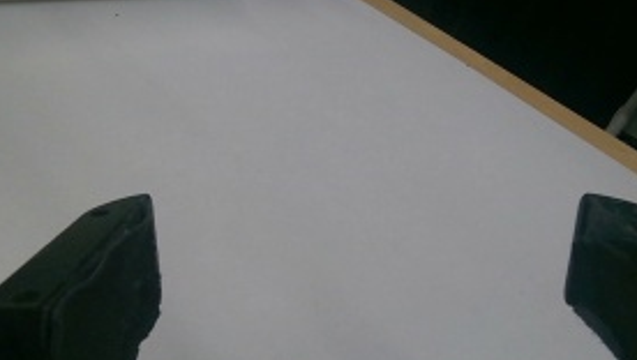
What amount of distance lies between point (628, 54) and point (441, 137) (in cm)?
169.0

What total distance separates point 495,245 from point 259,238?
0.440 feet

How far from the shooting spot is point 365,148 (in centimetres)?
31.7

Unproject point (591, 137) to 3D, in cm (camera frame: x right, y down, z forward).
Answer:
(25.7, -4.0, 47.1)

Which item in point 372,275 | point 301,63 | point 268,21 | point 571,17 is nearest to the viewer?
point 372,275

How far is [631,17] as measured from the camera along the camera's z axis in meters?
1.624

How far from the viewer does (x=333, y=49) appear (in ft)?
1.358

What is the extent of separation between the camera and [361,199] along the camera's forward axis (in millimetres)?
277

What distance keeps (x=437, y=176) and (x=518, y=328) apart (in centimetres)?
10.8

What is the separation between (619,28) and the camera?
1.664m

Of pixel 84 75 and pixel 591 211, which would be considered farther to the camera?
pixel 84 75

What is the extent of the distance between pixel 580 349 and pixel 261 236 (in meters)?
0.162

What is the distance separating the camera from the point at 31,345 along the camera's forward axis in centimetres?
6.0

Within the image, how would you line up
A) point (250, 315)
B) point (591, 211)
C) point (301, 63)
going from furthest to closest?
point (301, 63) > point (250, 315) > point (591, 211)

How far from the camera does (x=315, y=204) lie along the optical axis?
0.867ft

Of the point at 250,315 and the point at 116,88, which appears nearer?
the point at 250,315

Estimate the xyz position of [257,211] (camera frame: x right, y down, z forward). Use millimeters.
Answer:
(-30, 16, 249)

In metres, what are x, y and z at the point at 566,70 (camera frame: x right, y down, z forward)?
(0.942, -0.416, 1.905)

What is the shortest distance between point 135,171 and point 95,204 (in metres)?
0.028

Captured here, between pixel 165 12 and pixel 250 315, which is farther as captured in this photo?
pixel 165 12

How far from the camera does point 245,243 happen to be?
0.230 meters

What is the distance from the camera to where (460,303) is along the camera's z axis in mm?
239

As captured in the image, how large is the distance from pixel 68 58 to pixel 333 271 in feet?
0.684
